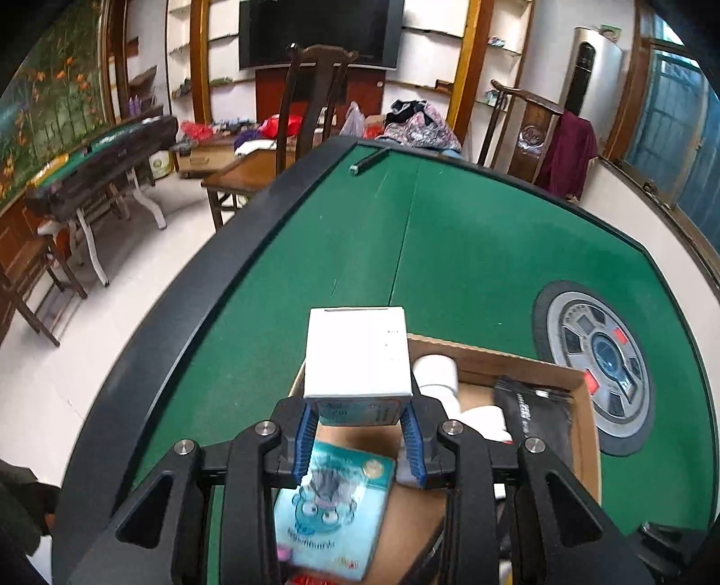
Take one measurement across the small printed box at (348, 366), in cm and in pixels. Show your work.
Real size ≈ 3.1 cm
Opposite edges: (305, 367), (409, 366)
Size in pixels = sqrt((409 - 305)^2 + (367 - 366)^2) = 104 px
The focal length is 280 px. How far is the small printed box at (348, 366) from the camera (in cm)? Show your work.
Distance = focal length * real size / size in pixels = 280 * 3.1 / 104 = 8.3 cm
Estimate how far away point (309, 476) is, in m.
0.119
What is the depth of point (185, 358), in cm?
17.3
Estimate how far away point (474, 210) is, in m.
0.363
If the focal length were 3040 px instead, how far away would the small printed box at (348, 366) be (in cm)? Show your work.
Distance = focal length * real size / size in pixels = 3040 * 3.1 / 104 = 90.6 cm
